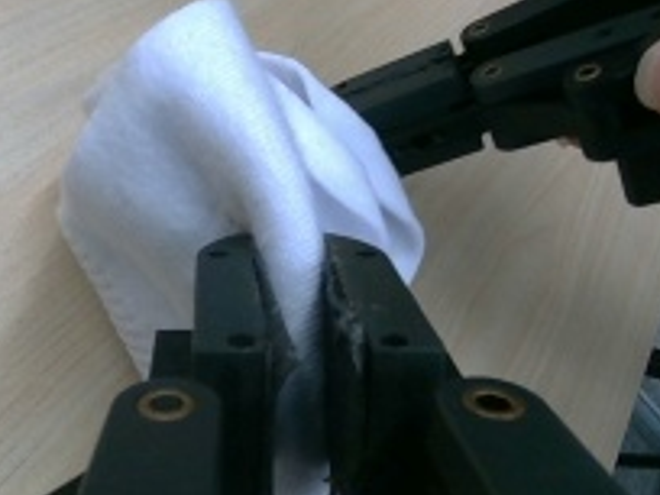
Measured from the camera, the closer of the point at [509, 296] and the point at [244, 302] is the point at [244, 302].
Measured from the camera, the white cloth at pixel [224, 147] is nine centimetres away.
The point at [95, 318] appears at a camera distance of sixteen centimetres.
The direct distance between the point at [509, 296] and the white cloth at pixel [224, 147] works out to eighteen centimetres.
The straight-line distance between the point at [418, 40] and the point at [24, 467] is twenty-one centimetres.
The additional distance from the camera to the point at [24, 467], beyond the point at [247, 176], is five centimetres.
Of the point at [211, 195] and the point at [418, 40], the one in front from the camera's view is the point at [211, 195].
